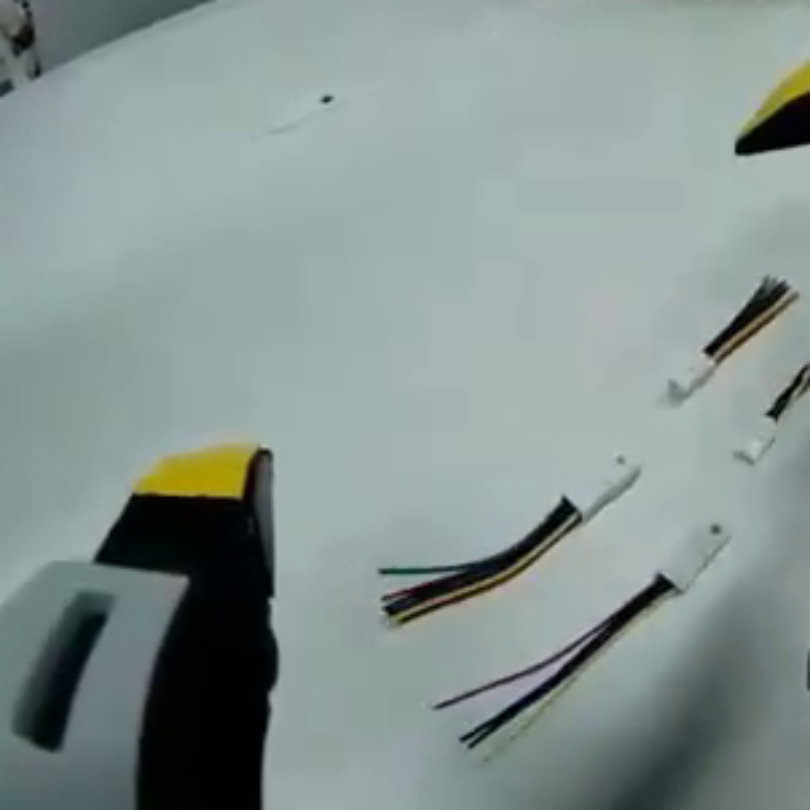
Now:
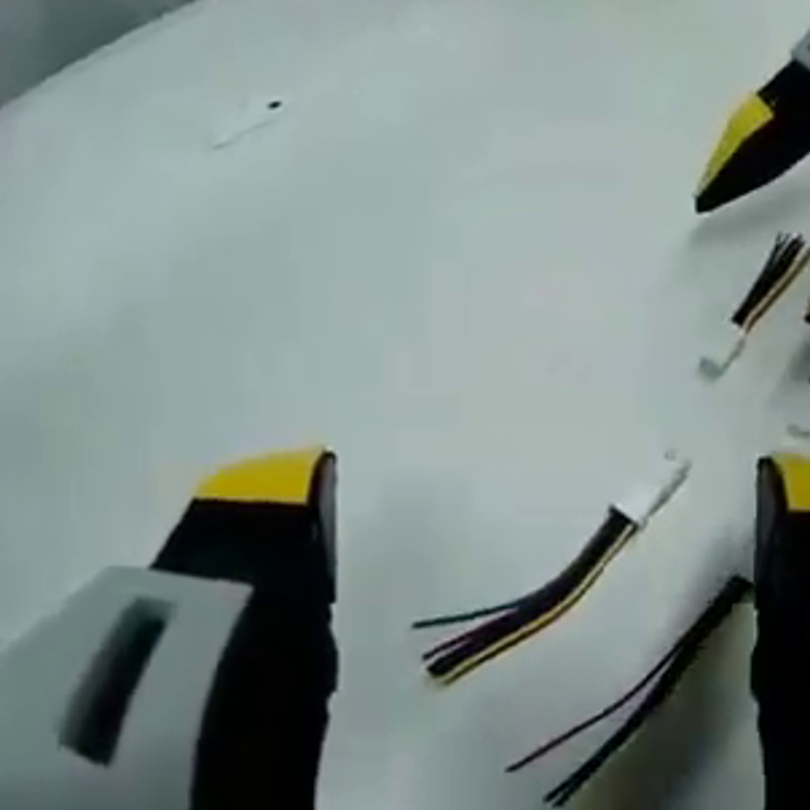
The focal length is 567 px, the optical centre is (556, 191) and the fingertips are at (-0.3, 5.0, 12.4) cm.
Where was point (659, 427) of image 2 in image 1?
[622, 436]
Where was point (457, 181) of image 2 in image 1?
[487, 192]
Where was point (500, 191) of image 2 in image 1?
[525, 207]
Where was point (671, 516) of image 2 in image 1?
[618, 514]
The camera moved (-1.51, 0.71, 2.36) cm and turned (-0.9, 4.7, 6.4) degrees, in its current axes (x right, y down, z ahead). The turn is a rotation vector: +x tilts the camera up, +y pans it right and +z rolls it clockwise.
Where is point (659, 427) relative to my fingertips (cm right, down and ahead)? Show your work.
Match in image 1: (622, 436)
Lens distortion: noticeable, but triangulation still works here
Corrected for the turn = (622, 436) rotated by (0.9, -4.7, -6.4) degrees = (601, 417)
Shift in x = 601 − 659 = -58 px
Pixels from centre = 601 − 556 = 45 px
Depth = (focal length × move right − pixels from centre × move ahead) ÷ shift = (567 × (-1.51) − 45 × 2.36) ÷ (-58) = (-856.17 − 106.2) ÷ (-58) = -962.37 ÷ (-58) = 16.6 cm
Right of the camera ≈ 3.3 cm
Down from the camera ≈ 7.4 cm
From the fingertips = (right, down, depth) − fingertips = (3.3, 7.4, 16.6) − (-0.3, 5.0, 12.4) = (3.6, 2.4, 4.2) cm
Is that point where the fingertips would close? no
